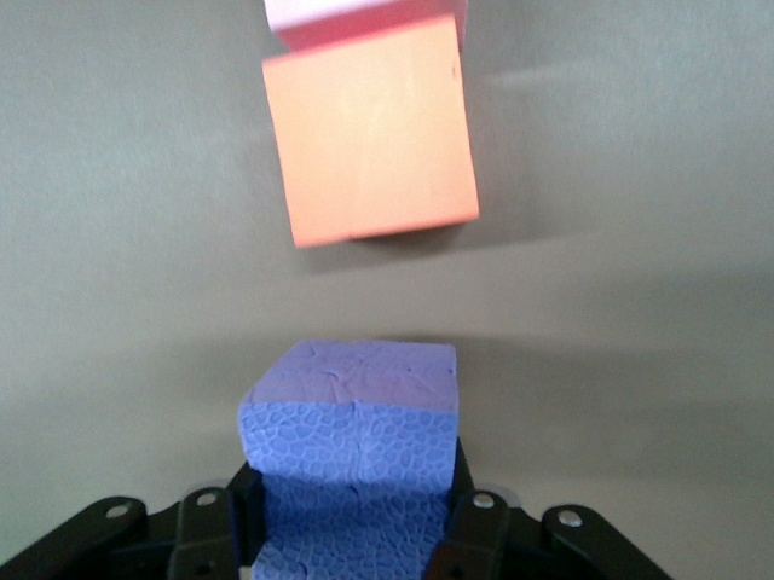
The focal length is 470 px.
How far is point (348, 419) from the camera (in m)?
0.121
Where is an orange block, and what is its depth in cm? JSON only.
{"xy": [369, 109], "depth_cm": 14.4}
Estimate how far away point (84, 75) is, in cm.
21.2
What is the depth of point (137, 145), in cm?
21.5
